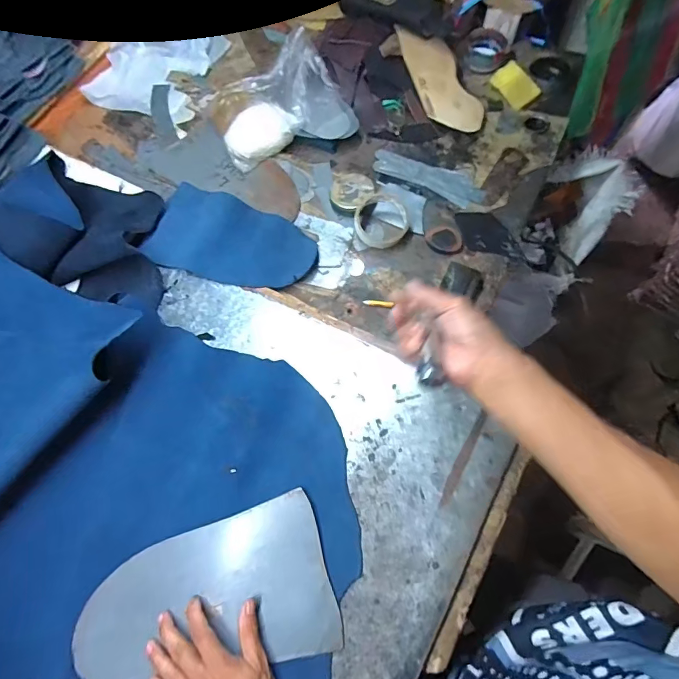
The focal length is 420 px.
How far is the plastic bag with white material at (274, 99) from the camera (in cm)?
75.4
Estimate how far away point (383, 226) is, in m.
0.661
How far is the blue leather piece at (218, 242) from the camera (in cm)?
68.8
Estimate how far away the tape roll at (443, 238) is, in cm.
66.4
